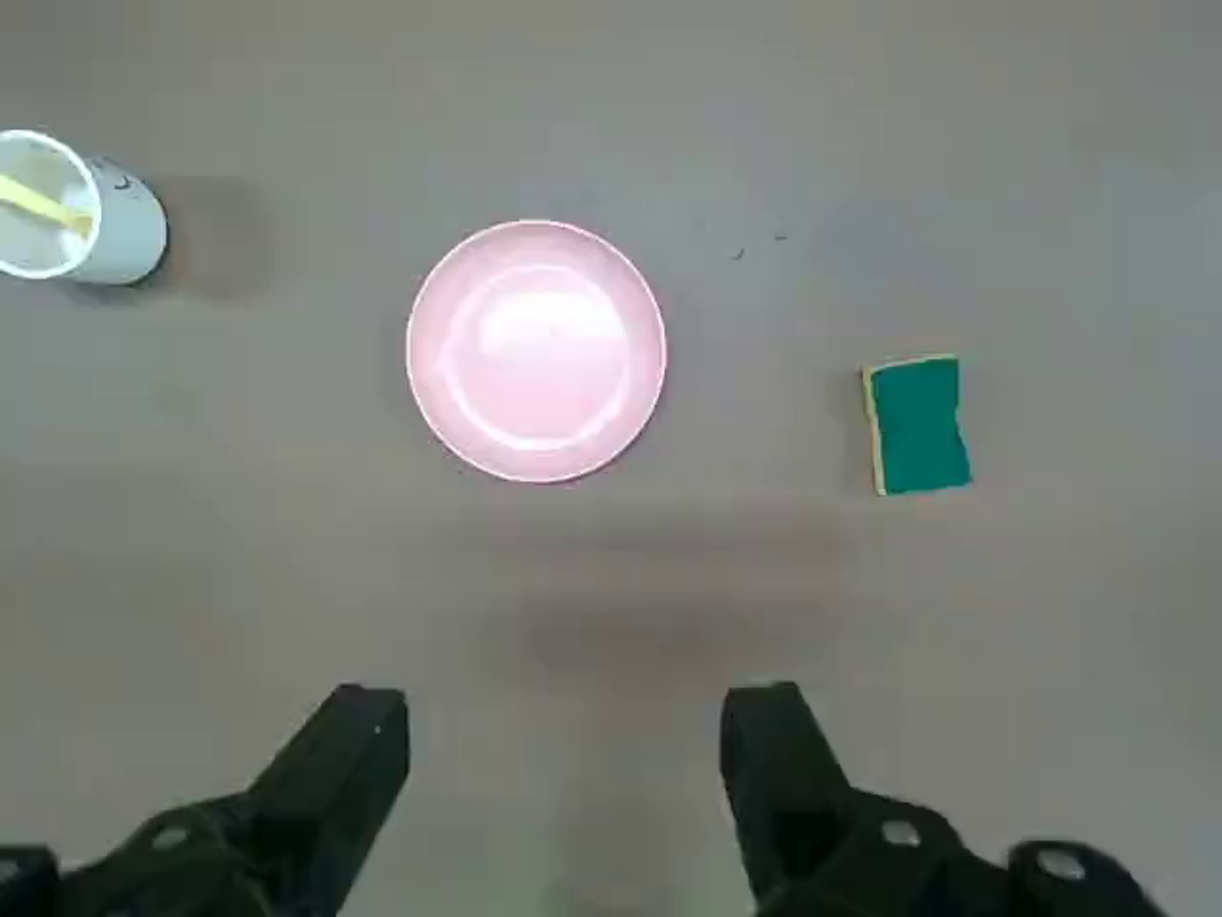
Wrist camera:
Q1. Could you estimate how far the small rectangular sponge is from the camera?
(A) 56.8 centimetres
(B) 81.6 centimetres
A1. A

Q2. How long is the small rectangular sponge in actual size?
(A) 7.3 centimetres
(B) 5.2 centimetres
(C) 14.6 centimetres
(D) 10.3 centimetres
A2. D

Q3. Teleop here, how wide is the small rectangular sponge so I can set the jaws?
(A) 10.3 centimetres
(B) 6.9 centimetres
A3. B

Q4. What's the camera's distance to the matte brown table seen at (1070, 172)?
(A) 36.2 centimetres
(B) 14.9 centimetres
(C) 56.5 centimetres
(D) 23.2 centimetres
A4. C

